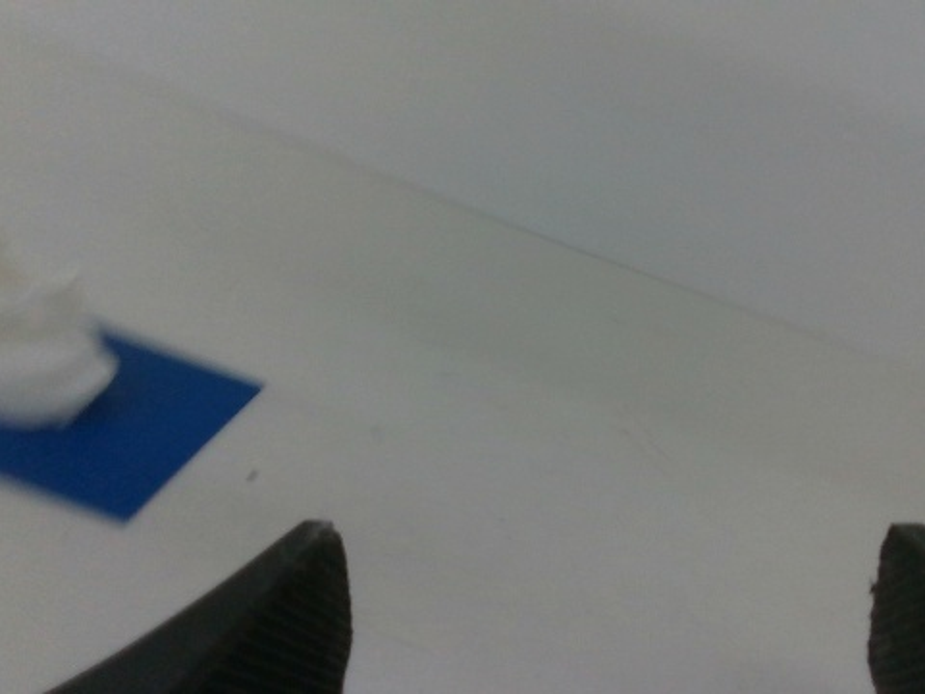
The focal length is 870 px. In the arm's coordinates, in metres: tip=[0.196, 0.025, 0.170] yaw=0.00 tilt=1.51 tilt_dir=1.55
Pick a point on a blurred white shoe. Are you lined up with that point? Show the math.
Blurred white shoe: at (22, 357)
Going straight down, the gripper lands: below the image
Gap right in the image ≈ -0.188 m
Gap up in the image ≈ 0.204 m
Image right, in the arm's axes = (cos(yaw), sin(yaw)) = (cos(0.00), sin(0.00)) = (1.000, 0.000)
Image up, in the arm's axes = (-sin(yaw), cos(yaw)) = (0.000, 1.000)
Move = gap right * image right + gap up * image up = -0.188 * (1.000, 0.000) + 0.204 * (0.000, 1.000) = (-0.188, 0.204) m
New position = tip + move = (0.196, 0.025) + (-0.188, 0.204) = (0.008, 0.229) m
Length of the move = sqrt((-0.188)^2 + 0.204^2) = 0.277 m
Lined up (within 0.02 m)? 0.277 >= 0.02, so no
